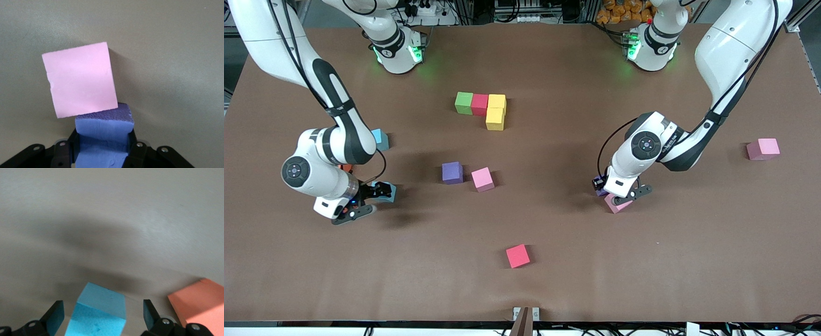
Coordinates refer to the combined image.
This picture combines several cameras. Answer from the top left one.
The range from the camera to the pink block at <80, 84> is 124 millimeters.
Between the surface at <99, 13> and the purple block at <104, 122>, the more distant from the lens is the surface at <99, 13>.
Of the surface at <154, 151> and the surface at <115, 151>, the more remote from the camera is the surface at <115, 151>.
